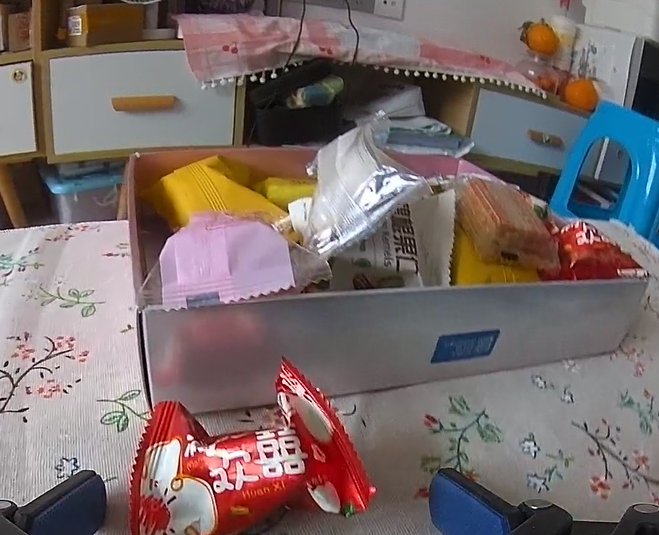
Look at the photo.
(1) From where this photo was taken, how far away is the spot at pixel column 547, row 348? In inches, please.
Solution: 8.7 in
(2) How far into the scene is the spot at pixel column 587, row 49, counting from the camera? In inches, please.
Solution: 50.6 in
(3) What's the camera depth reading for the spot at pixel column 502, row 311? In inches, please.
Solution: 7.7 in
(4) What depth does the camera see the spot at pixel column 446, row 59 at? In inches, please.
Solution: 41.9 in
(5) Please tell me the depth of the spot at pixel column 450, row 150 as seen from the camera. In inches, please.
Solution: 43.8 in
